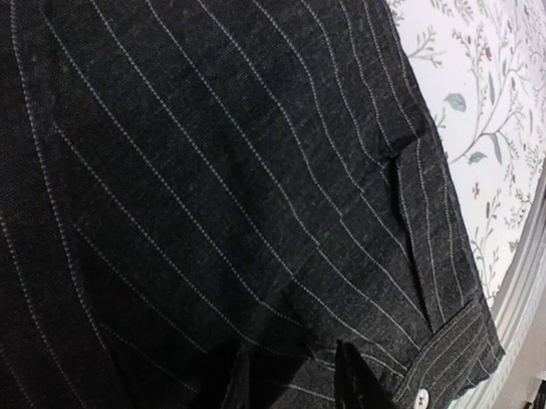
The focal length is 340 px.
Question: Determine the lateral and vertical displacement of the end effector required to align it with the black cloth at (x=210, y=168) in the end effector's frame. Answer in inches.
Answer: left 0.8, up 2.2

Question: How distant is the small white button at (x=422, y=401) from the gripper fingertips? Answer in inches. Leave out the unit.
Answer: 5.0

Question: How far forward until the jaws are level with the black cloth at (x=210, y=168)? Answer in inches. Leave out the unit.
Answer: 0.5

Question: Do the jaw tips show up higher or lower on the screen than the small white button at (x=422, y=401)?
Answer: higher

